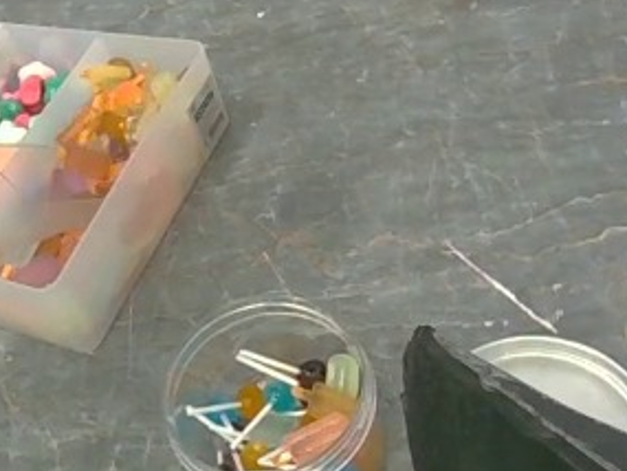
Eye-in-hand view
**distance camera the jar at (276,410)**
406 millimeters

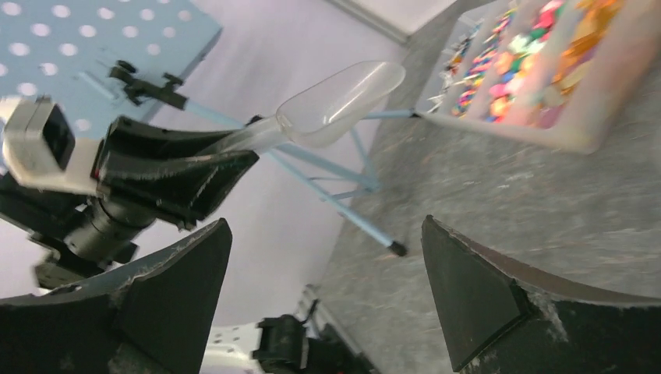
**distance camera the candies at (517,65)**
397 millimeters

